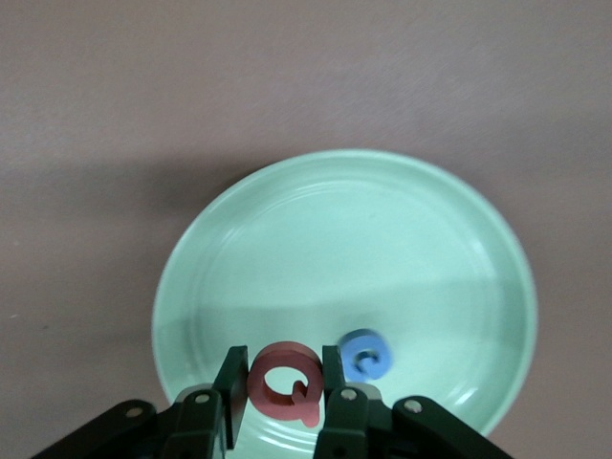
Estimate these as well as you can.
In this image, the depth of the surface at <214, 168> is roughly 8 inches.
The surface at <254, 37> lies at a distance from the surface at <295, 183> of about 3 inches.
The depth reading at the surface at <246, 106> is 7 inches.
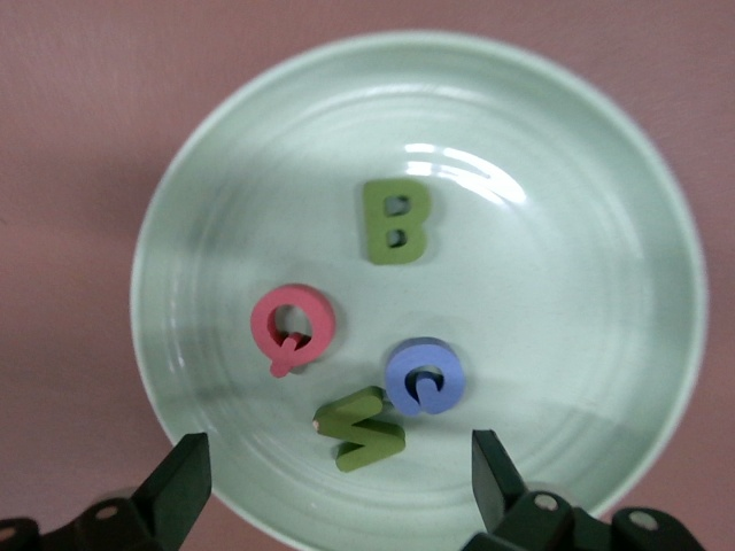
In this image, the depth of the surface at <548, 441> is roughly 7 inches.
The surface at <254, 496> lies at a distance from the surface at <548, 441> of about 5 inches.
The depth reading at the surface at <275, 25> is 6 inches.
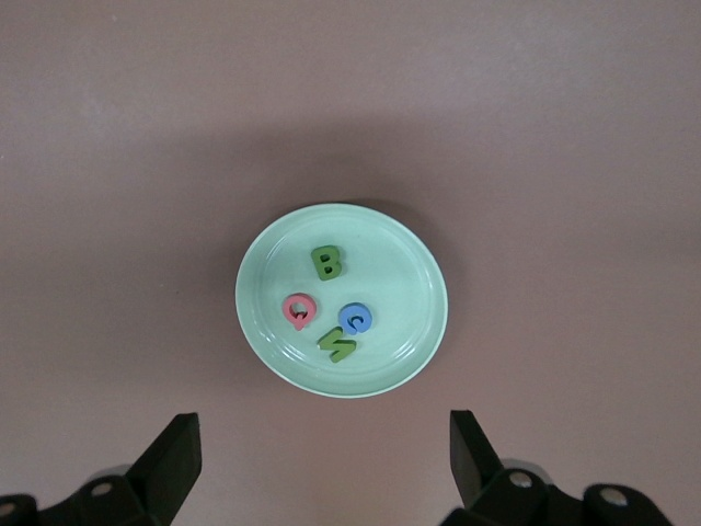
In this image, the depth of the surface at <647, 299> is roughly 15 inches.
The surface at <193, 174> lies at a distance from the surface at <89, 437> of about 15 inches.
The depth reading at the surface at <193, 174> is 16 inches.
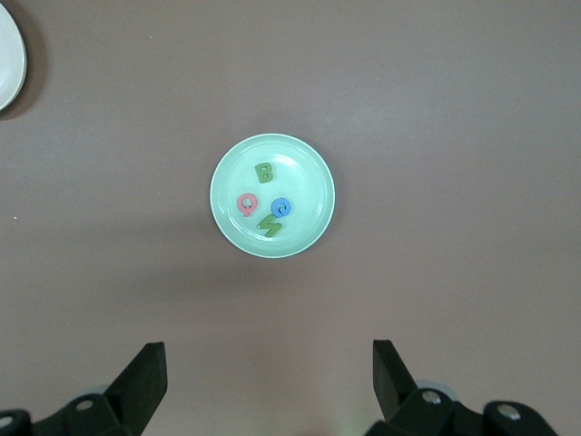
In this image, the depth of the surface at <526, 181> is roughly 22 inches.
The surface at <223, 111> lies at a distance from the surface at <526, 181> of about 20 inches.
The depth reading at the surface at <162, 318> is 24 inches.
